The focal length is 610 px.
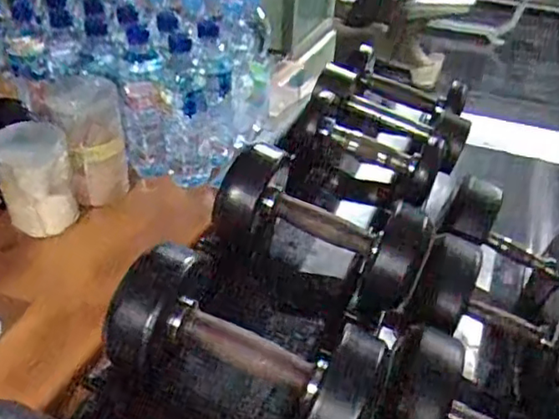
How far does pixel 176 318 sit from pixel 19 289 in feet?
1.072

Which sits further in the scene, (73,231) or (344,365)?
(73,231)

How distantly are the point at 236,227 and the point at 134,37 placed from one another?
413mm

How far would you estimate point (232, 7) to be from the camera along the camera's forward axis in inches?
39.78

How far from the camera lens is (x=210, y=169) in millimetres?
1036

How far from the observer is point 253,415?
20.74 inches

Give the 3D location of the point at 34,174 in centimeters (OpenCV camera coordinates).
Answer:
(-32.2, -4.7, 82.5)

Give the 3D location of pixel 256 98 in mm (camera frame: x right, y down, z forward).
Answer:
(-43, -207, 1142)

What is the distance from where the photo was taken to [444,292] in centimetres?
96.2

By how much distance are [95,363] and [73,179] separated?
0.422 m

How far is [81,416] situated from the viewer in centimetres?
53.5

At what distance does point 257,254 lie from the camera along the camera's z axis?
73.4cm

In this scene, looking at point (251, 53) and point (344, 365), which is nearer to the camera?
point (344, 365)

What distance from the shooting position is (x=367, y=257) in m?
0.702

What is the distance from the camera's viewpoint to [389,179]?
0.919 metres

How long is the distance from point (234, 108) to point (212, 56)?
0.331ft

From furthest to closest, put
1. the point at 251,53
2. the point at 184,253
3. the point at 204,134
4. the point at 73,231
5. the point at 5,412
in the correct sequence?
the point at 251,53
the point at 204,134
the point at 73,231
the point at 184,253
the point at 5,412

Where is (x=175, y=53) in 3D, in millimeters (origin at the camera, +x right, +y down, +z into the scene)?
(-158, -236, 941)

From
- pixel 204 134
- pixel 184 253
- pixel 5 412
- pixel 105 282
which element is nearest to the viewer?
pixel 5 412

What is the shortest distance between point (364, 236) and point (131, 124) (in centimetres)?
44.7

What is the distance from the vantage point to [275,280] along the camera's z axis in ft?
2.416

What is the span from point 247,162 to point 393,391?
35.3cm

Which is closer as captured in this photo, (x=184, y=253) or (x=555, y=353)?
(x=184, y=253)
